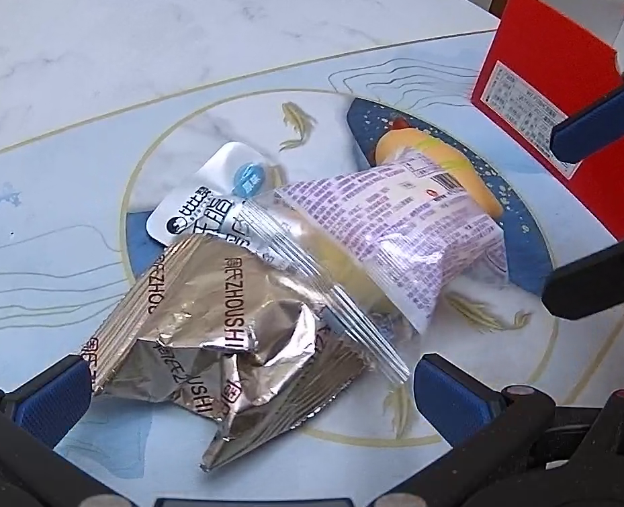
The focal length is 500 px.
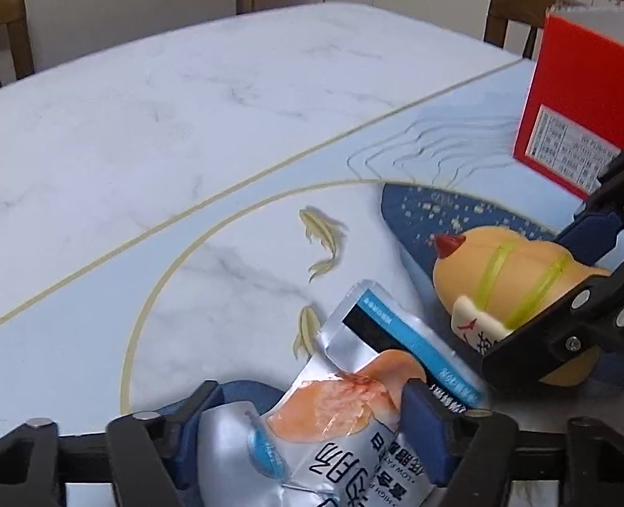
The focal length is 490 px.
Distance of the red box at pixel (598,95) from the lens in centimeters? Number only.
24.8
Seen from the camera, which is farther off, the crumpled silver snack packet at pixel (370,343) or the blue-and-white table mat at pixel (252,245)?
blue-and-white table mat
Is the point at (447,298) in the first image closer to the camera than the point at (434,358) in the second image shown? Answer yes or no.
No
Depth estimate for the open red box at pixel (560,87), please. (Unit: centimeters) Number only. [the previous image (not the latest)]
31.7
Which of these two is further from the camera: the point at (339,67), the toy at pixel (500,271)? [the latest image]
point at (339,67)
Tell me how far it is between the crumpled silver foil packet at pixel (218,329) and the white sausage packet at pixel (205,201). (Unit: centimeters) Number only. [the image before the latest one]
8.9
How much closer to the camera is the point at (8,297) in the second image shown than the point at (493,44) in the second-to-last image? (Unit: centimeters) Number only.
14.6
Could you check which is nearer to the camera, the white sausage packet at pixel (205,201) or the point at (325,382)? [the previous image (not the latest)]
point at (325,382)
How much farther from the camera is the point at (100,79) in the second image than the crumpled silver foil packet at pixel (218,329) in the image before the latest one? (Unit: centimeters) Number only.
23.4
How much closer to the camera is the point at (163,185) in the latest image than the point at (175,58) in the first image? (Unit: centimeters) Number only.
7.1
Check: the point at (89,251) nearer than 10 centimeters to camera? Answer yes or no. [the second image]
No
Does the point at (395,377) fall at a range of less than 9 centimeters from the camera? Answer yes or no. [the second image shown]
No
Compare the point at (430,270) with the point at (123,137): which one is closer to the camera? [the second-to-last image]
point at (430,270)
